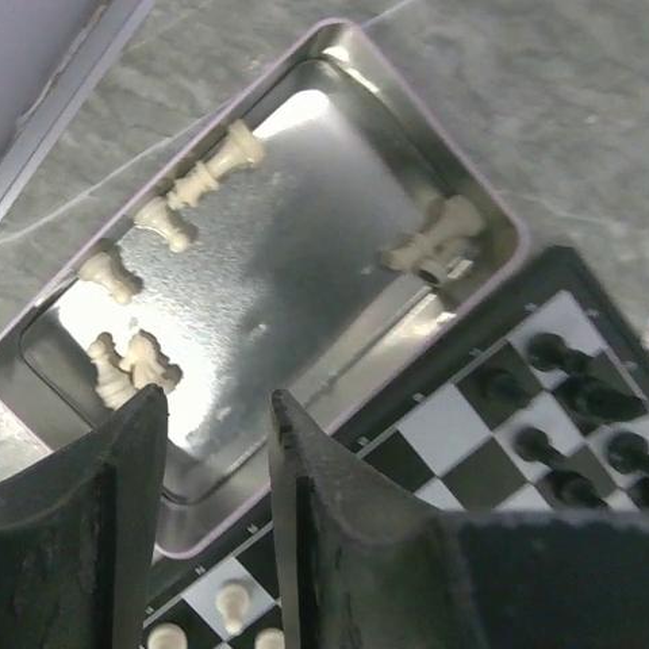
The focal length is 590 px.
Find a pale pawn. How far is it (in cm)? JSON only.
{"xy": [104, 271], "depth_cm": 25.0}
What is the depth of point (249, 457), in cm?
27.7
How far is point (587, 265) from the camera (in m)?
0.256
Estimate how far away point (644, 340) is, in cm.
27.8
